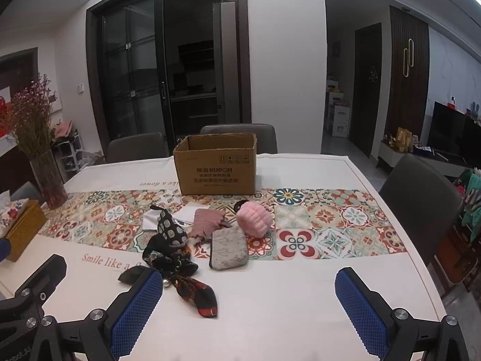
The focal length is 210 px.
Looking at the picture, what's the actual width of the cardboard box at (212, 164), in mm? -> 234 mm.
